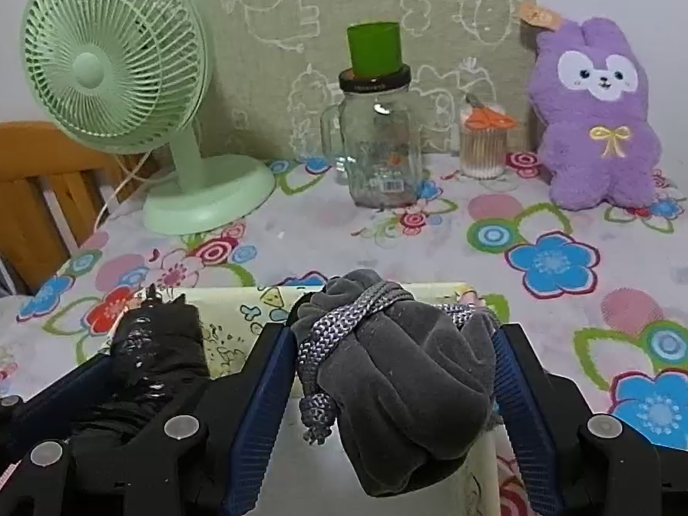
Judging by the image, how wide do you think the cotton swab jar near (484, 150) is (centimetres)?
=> I'd say 5.6 cm.
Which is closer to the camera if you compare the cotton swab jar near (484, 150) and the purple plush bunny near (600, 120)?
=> The purple plush bunny is closer to the camera.
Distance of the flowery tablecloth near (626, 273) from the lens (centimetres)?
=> I'd say 36.9 cm.
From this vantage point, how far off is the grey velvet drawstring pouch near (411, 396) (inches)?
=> The camera is 3.9 in from the grey velvet drawstring pouch near (411, 396).
